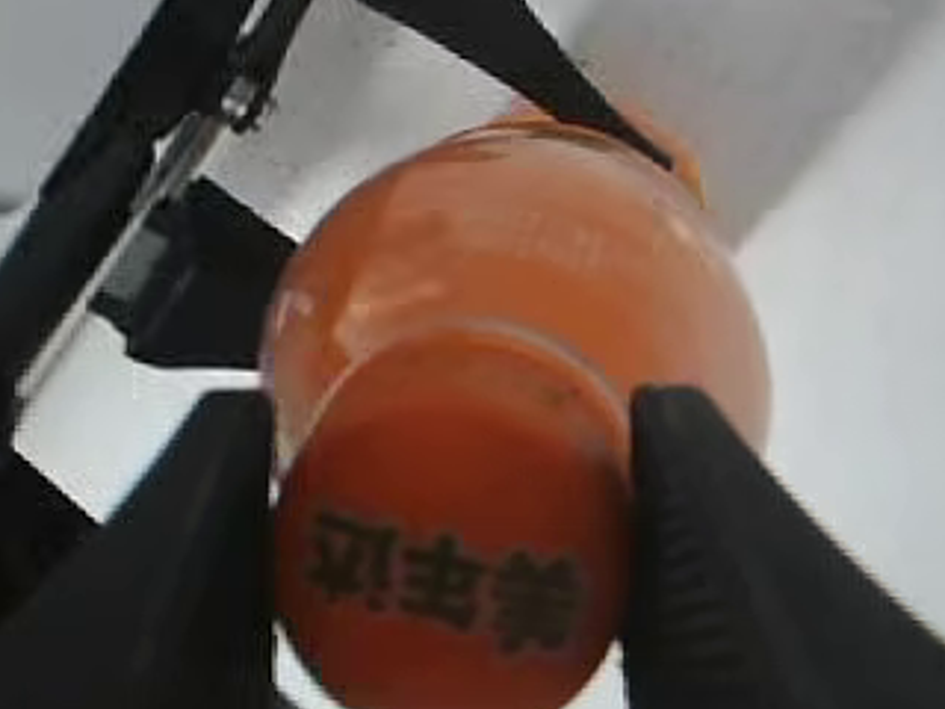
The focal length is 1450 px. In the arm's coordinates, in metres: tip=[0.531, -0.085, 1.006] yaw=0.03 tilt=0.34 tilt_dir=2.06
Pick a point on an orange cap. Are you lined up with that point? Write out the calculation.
Orange cap: pixel (450, 565)
Where the gripper would land: (457, 507)
Error right in the picture ≈ 0.001 m
Error up in the picture ≈ -0.001 m
Picture right, in the arm's axes = (cos(yaw), sin(yaw)) = (cos(0.03), sin(0.03)) = (1.000, 0.030)
Picture up, in the arm's axes = (-sin(yaw), cos(yaw)) = (-0.030, 1.000)
Move = error right * picture right + error up * picture up = 0.001 * (1.000, 0.030) + (-0.001) * (-0.030, 1.000) = (0.001, -0.001) m
Goal = tip + move = (0.531, -0.085) + (0.001, -0.001) = (0.532, -0.086) m
Length of the move = sqrt(0.001^2 + (-0.001)^2) = 0.001 m
Lined up (within 0.02 m)? 0.001 < 0.02, so yes
